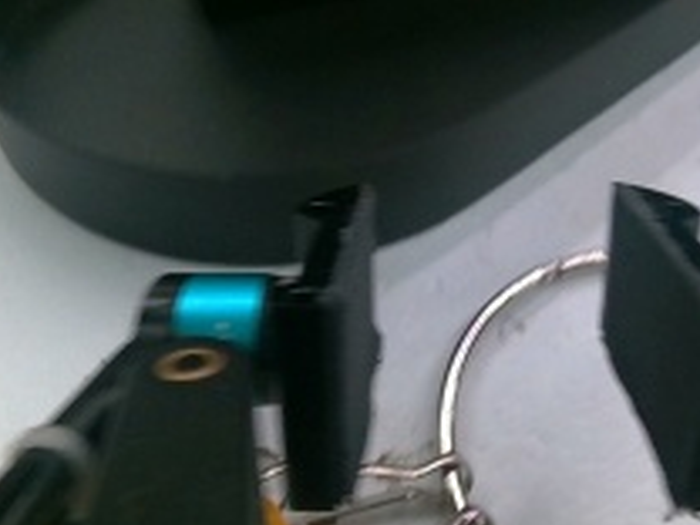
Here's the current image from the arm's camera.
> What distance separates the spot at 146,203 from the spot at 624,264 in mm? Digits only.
95
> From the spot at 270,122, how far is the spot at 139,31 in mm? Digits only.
54
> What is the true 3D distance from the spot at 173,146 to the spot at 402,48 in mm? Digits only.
70
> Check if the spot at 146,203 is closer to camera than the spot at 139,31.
Yes
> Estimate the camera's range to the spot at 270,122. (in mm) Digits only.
189
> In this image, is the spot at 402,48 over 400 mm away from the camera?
No
